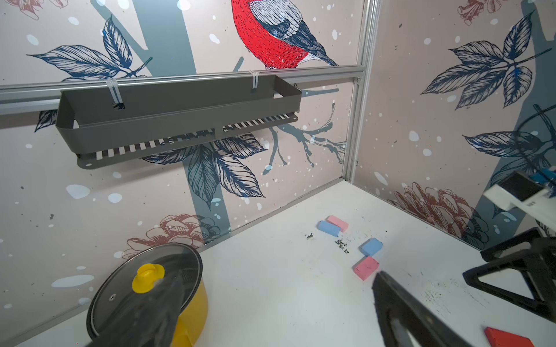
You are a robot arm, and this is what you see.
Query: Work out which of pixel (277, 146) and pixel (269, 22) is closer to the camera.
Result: pixel (269, 22)
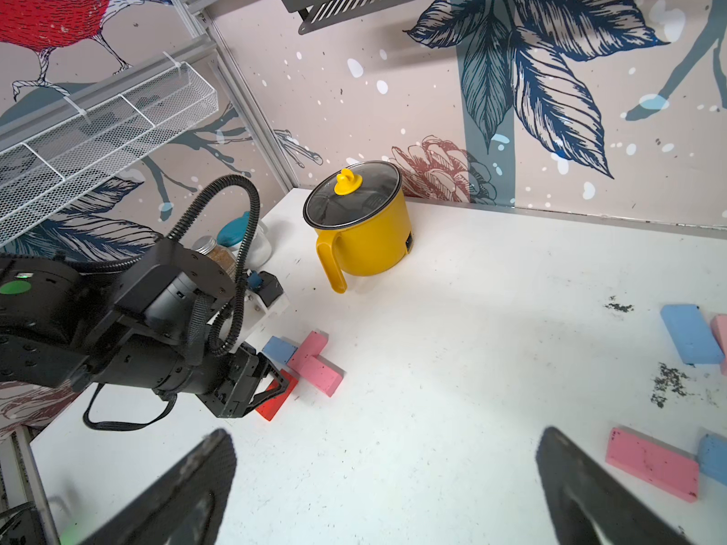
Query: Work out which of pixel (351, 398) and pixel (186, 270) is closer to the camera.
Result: pixel (186, 270)
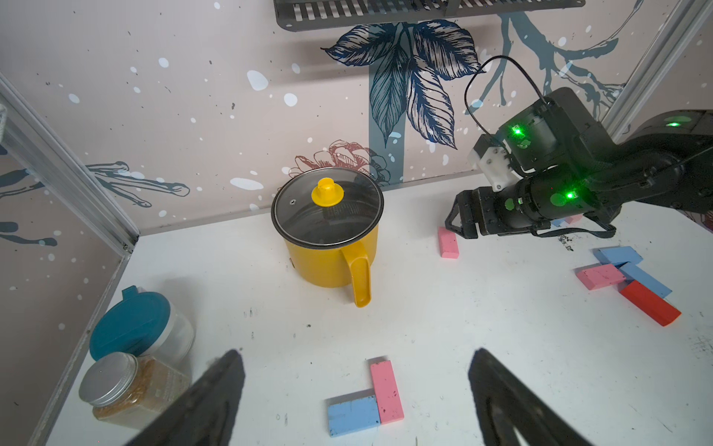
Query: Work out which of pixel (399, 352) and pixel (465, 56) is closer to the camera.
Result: pixel (399, 352)
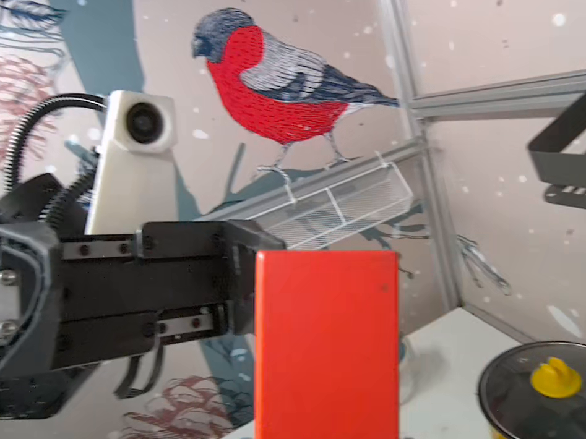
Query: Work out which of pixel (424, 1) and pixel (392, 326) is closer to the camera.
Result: pixel (392, 326)
